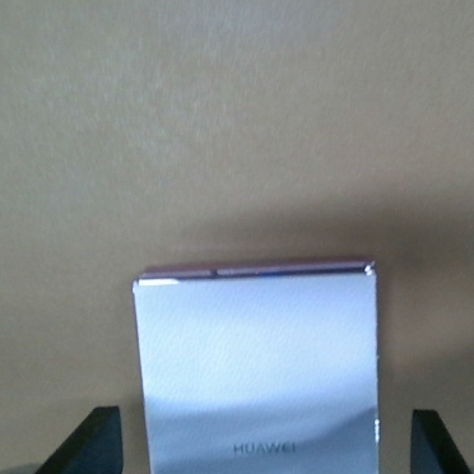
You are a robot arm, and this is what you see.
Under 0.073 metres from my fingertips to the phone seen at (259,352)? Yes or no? yes
